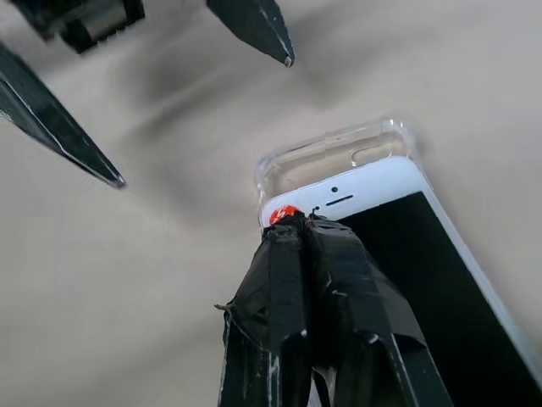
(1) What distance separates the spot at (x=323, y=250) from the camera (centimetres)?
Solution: 7.1
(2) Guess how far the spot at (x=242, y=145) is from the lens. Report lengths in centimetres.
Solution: 15.2
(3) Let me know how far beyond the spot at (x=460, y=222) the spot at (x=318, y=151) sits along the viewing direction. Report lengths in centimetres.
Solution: 2.2
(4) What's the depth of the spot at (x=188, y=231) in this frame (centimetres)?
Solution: 14.1
